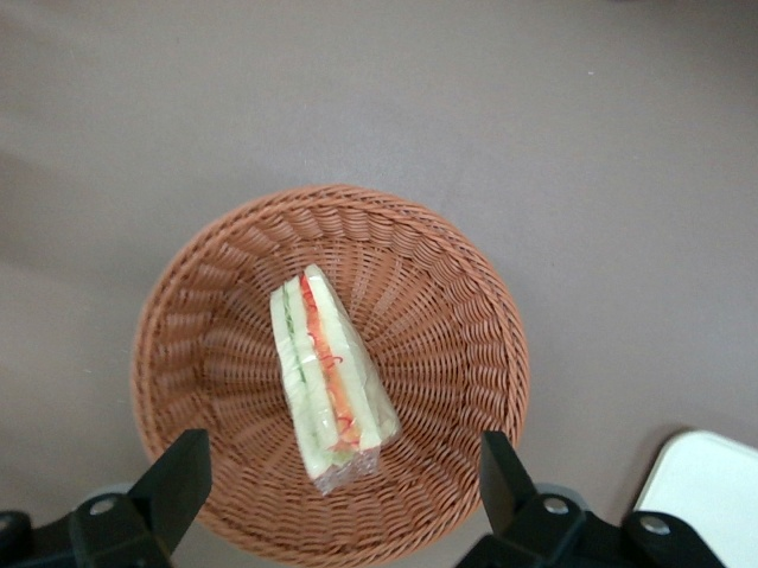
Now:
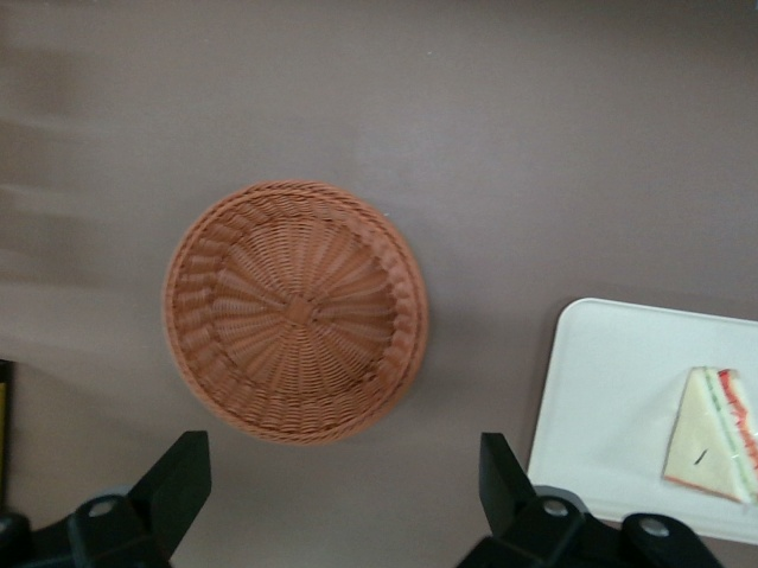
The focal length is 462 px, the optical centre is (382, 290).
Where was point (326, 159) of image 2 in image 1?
[420, 174]
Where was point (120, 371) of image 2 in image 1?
[39, 399]
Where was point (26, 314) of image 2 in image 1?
out of view
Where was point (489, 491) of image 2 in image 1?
on the gripper
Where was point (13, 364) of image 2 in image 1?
out of view
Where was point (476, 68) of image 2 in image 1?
[642, 109]
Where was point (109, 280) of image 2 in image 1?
[57, 264]
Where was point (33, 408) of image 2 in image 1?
out of view
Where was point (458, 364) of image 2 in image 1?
hidden
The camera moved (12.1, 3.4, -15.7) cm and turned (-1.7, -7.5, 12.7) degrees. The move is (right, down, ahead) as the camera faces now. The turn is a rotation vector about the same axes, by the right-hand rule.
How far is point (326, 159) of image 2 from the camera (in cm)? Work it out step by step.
Same point in image 1: (420, 174)
Lens distortion: small
With the camera's turn undone = (420, 174) rotated by (1.7, 7.5, -12.7) degrees = (453, 145)
Shift in x = 453 - 326 = 127 px
Pixels from centre = 453 - 382 = 71 px
Depth = (focal length · move right - pixels from centre · move ahead) / shift = (462 · 12.1 - 71 · (-15.7)) / 127 = (5590.2 - (-1114.7)) / 127 = 6704.9 / 127 = 52.8 cm
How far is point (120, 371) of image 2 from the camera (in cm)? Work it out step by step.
Same point in image 1: (39, 399)
Lens distortion: small
With the camera's turn undone = (39, 399) rotated by (1.7, 7.5, -12.7) degrees = (154, 437)
Shift in y = 437 - 371 = 66 px
Pixels from centre = 437 - 290 = 147 px
Depth = (focal length · move down - pixels from centre · move ahead) / shift = (462 · 3.4 - 147 · (-15.7)) / 66 = (1570.8 - (-2307.9)) / 66 = 3878.7 / 66 = 58.8 cm
